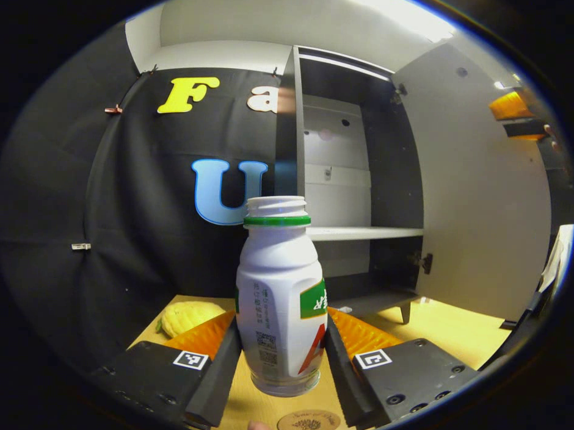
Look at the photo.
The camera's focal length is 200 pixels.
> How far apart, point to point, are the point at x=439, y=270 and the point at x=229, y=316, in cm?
46.2 cm
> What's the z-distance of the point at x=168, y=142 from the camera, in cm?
64.8 cm
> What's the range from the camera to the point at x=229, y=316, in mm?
124 mm
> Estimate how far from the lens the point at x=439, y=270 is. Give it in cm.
33.8 cm
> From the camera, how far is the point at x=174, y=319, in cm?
33.9 cm
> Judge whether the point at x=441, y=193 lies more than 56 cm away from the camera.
no
